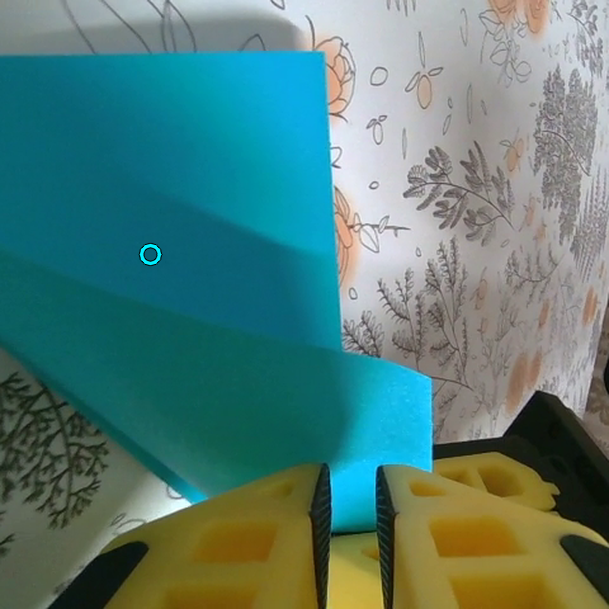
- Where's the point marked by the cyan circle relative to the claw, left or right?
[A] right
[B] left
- B
